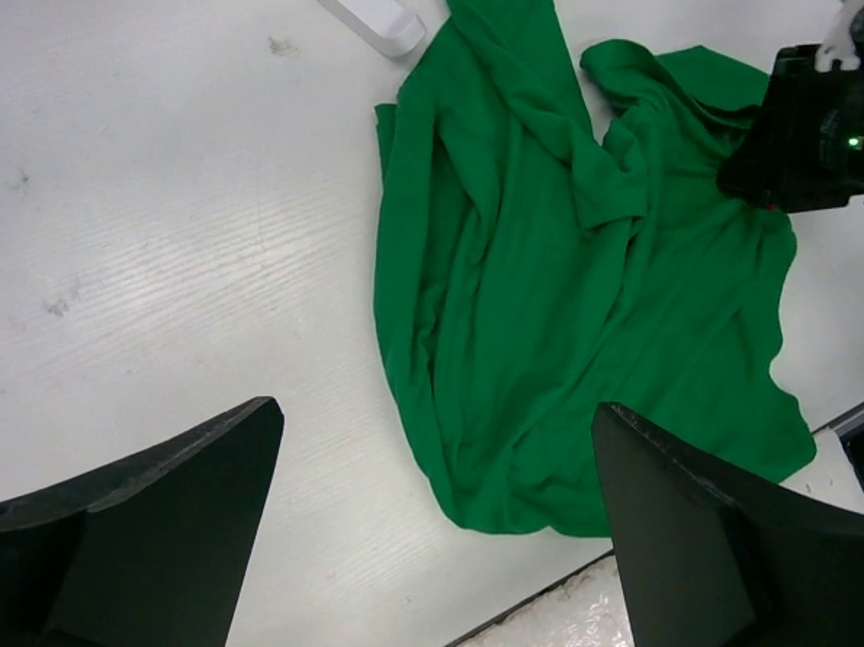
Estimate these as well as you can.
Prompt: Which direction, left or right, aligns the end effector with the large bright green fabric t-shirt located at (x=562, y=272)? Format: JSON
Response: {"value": "right"}

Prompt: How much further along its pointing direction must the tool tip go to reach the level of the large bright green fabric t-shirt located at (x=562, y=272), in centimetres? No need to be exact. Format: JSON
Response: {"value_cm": 23}

